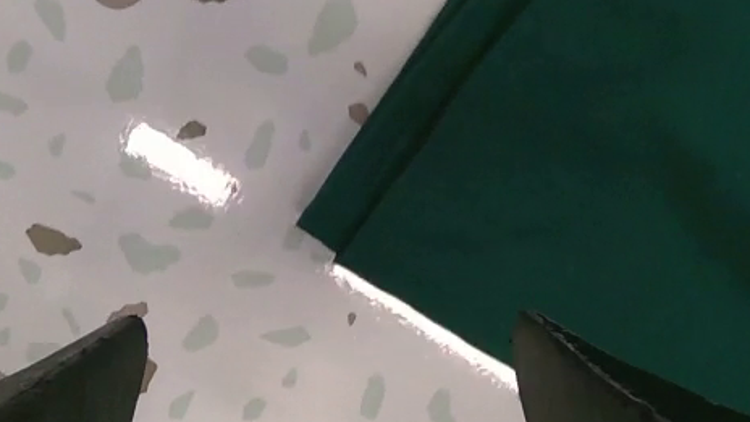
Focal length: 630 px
L/R offset to the green cloth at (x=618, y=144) from the tips? Report lengths in millimeters. Use a full sentence.
Seen from the wrist camera, the green cloth is offset from the fingertips by 93mm right.
Ignoring left-right and up-down, how far ahead of the fingers along the gripper's pointing direction is the green cloth? Report lengths in millimeters. Use a full sentence.
In the pointing direction, the distance still to close between the jaws and the green cloth is 77mm.
